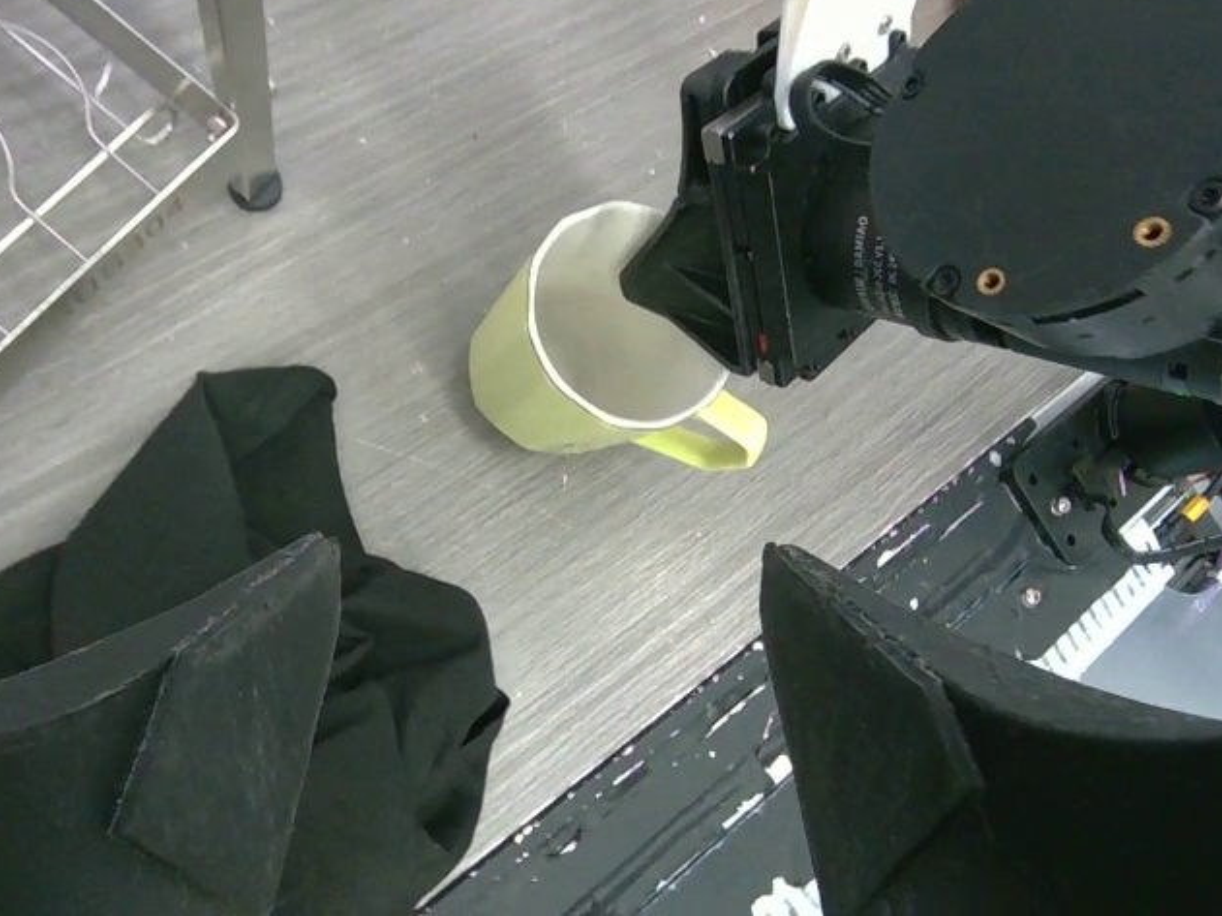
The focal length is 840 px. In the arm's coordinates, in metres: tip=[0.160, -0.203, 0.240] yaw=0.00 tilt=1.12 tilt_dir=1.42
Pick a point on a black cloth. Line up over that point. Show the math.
Black cloth: at (227, 488)
Where the gripper would land: (412, 603)
Gap right in the image ~ -0.069 m
Gap up in the image ~ 0.039 m
Image right, in the arm's axes = (cos(yaw), sin(yaw)) = (cos(0.00), sin(0.00)) = (1.000, 0.000)
Image up, in the arm's axes = (-sin(yaw), cos(yaw)) = (0.000, 1.000)
Move = gap right * image right + gap up * image up = -0.069 * (1.000, 0.000) + 0.039 * (0.000, 1.000) = (-0.069, 0.039) m
Goal = tip + move = (0.160, -0.203) + (-0.069, 0.039) = (0.091, -0.164) m
Length of the move = sqrt((-0.069)**2 + 0.039**2) = 0.079 m
Lined up before moving (within 0.02 m)? 0.079 >= 0.02, so no
